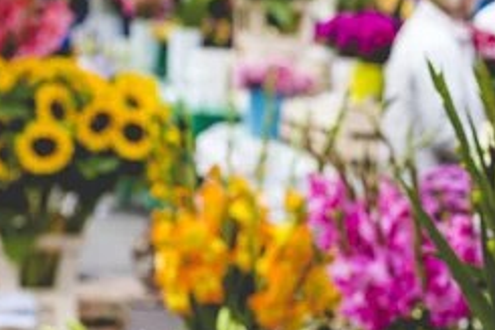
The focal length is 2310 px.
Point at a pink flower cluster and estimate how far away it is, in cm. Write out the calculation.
Position in the image: (394, 248)
Edges: (308, 207), (479, 264)
Apparent size = √((479 - 308)² + (264 - 207)²) = 180 px
Physical size ≈ 34.3 cm
Depth = focal length · physical size / apparent size = 2310 · 34.3 / 180 = 440.2 cm
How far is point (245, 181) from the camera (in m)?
5.008
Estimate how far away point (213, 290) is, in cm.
494.3
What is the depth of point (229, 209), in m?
4.935
